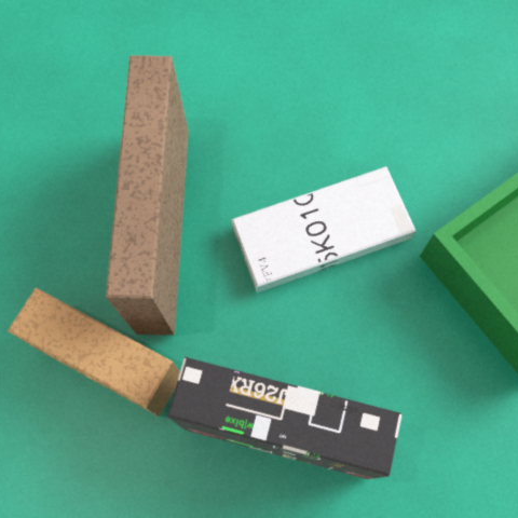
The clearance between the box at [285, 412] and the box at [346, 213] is 40 millimeters.
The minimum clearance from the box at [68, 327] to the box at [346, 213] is 44 millimeters.
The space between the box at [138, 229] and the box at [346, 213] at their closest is 21 millimeters.
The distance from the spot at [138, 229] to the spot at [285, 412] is 77 millimeters.
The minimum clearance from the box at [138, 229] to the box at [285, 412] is 21 millimeters.
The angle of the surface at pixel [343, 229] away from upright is 90°.
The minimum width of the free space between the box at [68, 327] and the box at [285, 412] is 7 millimeters.
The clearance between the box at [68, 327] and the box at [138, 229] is 5 millimeters.
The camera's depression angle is 72°.
